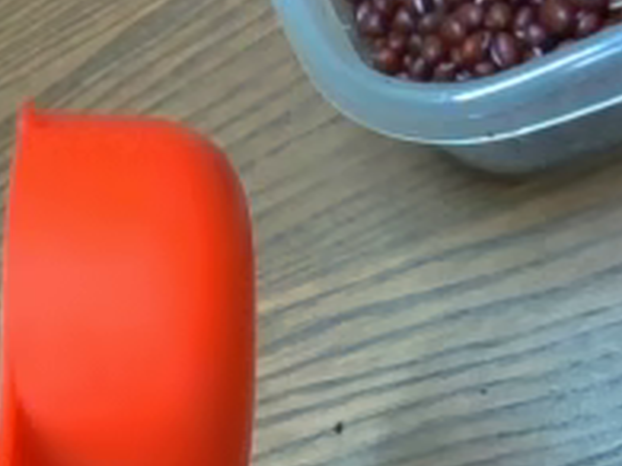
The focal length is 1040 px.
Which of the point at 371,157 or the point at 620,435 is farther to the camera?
the point at 371,157

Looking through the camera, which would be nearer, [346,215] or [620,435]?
[620,435]

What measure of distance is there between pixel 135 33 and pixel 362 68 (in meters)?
0.145

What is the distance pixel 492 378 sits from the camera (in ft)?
0.933

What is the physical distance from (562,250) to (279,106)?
0.317ft

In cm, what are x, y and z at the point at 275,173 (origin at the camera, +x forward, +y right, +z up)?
(32.8, -1.2, 1.8)

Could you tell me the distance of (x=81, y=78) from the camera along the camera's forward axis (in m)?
0.370

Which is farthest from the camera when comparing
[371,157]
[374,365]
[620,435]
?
[371,157]

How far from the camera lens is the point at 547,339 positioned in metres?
0.284

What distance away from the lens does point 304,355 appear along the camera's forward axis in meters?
0.302

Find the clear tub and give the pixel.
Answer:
[515, 103]

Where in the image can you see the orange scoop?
(129,336)

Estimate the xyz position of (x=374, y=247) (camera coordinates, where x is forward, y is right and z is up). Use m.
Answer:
(0.309, 0.016, -0.004)

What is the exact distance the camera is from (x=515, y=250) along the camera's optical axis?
29.5 cm

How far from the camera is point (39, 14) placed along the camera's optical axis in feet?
1.274

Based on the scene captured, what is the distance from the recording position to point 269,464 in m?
0.293

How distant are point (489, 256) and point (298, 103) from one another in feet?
0.257

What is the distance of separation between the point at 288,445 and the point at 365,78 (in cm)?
10.7

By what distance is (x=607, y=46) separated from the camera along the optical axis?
0.227 m
